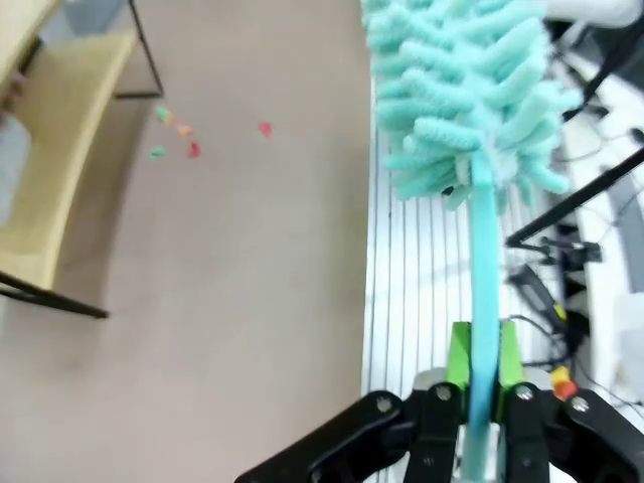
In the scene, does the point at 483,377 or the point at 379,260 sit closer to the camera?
the point at 483,377

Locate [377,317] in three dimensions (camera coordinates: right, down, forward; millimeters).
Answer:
(87, 102, 641)

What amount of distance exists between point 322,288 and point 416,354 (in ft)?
0.765

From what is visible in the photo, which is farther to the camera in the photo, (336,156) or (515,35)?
(336,156)

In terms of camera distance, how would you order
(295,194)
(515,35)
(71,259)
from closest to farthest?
(515,35) < (71,259) < (295,194)

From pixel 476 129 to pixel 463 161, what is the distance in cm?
1.3

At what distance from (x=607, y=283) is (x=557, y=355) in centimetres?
23.1

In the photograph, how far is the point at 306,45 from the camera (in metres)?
0.727

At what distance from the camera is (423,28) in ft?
0.367

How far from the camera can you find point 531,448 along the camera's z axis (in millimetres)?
75

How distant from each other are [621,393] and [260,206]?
76.4 centimetres

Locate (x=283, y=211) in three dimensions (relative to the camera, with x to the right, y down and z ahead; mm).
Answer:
(-74, -77, 570)

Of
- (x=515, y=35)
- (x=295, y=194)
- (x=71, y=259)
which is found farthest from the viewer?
(x=295, y=194)

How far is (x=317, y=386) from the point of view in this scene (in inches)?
19.12

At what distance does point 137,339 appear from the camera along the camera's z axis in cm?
44.4

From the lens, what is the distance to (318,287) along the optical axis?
540 mm

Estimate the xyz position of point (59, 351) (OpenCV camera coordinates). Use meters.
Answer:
(-0.380, 0.129, 0.403)

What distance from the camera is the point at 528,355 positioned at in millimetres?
633

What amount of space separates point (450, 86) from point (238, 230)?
46.3 cm

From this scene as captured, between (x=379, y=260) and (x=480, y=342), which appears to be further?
(x=379, y=260)

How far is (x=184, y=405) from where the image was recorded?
43.1 centimetres

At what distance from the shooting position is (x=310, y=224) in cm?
57.4

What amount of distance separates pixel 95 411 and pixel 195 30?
776mm
